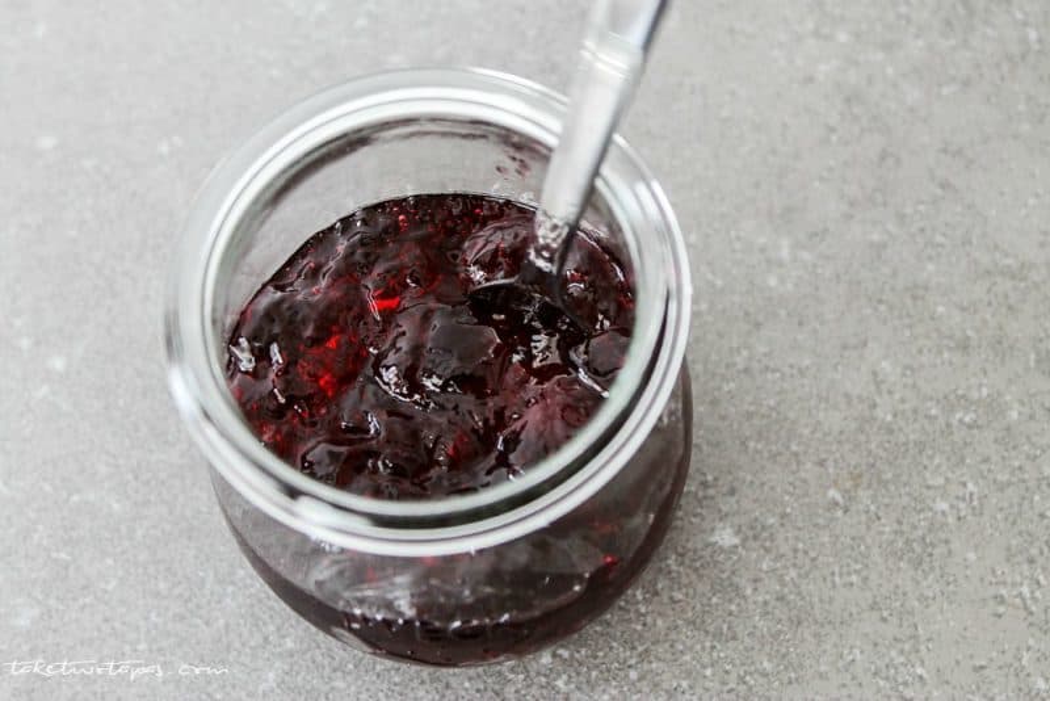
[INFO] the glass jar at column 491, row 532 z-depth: 35 cm
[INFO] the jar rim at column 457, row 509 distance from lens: 34 cm
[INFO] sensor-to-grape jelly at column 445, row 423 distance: 37 cm
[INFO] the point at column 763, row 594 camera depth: 42 cm
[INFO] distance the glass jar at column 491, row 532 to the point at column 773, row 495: 10 cm
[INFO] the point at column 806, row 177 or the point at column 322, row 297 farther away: the point at column 806, row 177
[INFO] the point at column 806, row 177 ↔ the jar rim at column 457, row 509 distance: 15 cm
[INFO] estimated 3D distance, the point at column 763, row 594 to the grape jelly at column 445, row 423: 9 cm
